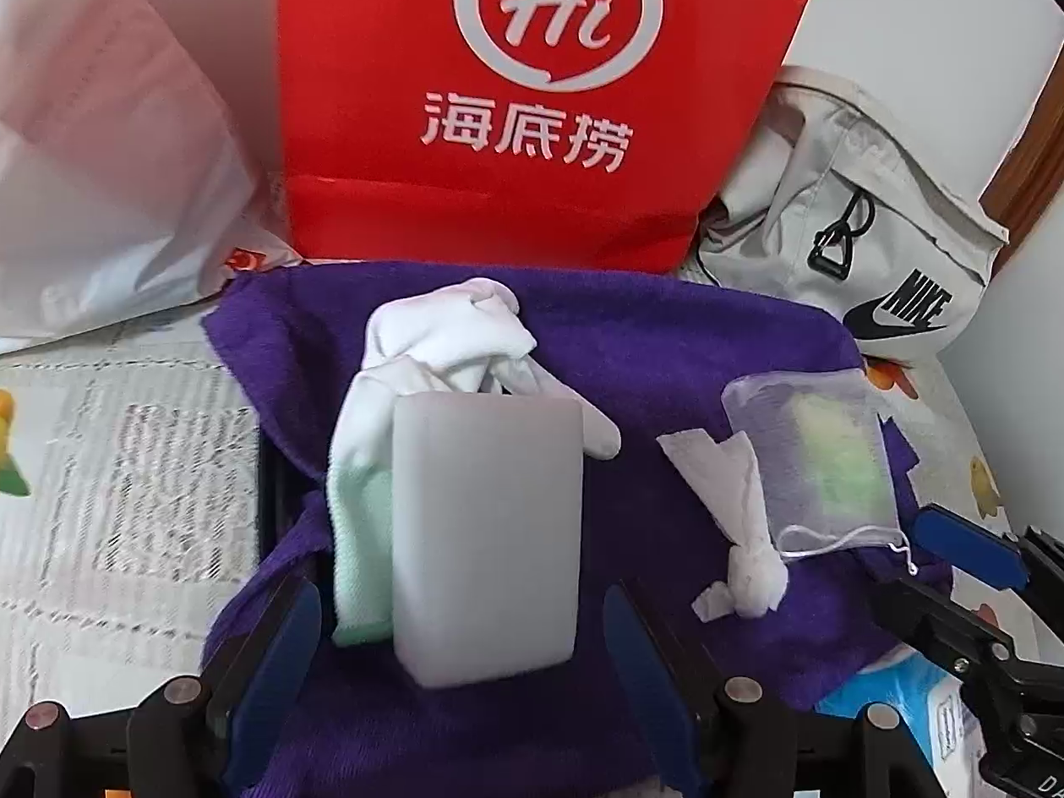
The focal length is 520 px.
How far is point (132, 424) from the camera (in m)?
0.19
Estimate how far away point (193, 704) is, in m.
0.07
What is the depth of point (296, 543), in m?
0.14
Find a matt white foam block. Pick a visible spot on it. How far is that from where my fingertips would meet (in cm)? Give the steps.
Where the fingertips would meet: at (461, 588), depth ≈ 13.1 cm
Matt white foam block: at (487, 473), depth ≈ 13.6 cm
Ahead = object depth - fingertip depth = 13.6 - 13.1 = 0.5 cm
Right of the fingertips ≈ 0.7 cm
Down from the fingertips ≈ -2.9 cm
Total distance = √(ahead² + right² + down²) = √(0.5² + 0.7² + (-2.9)²) = 3.0 cm
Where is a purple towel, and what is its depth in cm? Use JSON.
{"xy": [374, 752], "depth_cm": 13.2}
